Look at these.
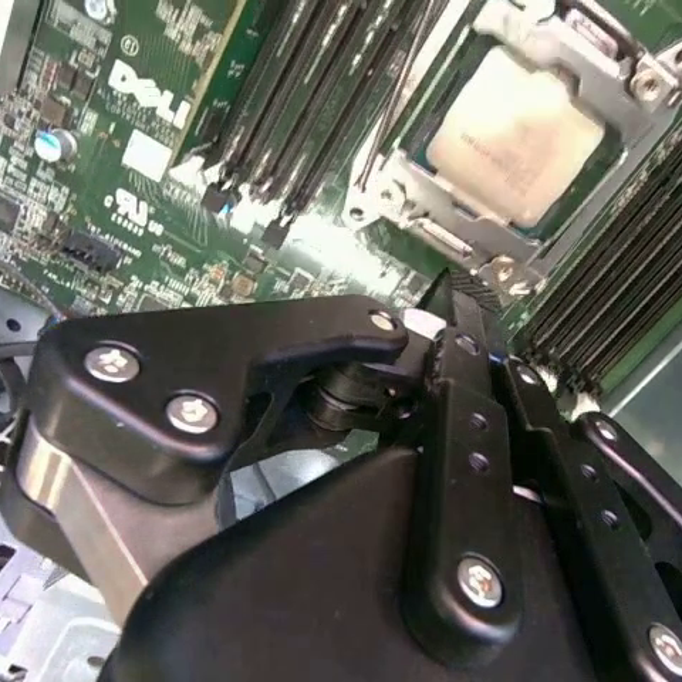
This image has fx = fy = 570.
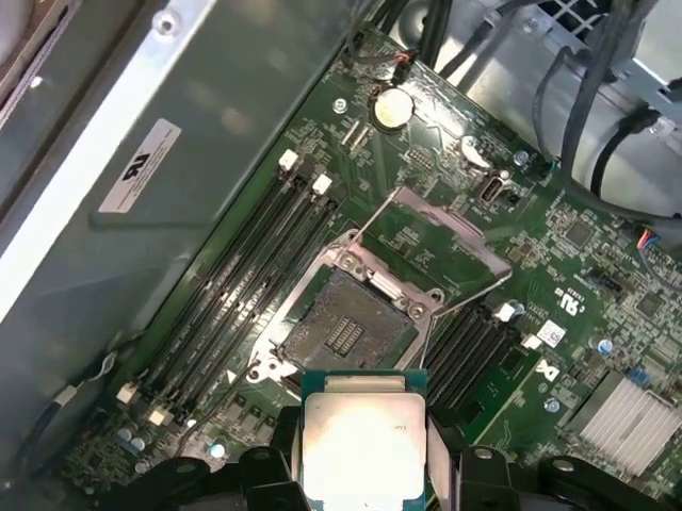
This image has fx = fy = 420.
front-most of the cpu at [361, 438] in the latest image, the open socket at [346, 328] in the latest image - The cpu.
